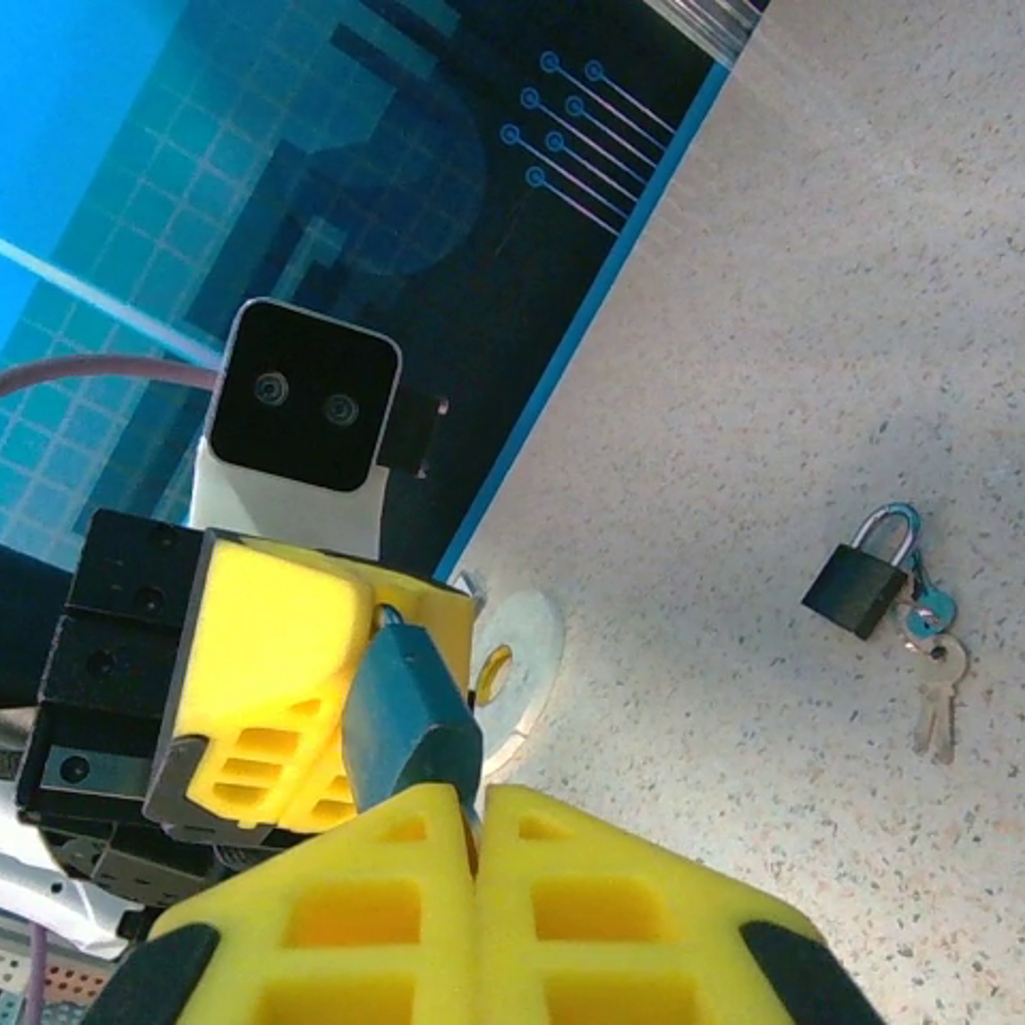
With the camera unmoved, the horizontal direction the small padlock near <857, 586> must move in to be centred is left.
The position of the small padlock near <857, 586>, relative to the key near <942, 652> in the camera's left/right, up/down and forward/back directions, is 1 cm to the left, 2 cm up and 3 cm forward.
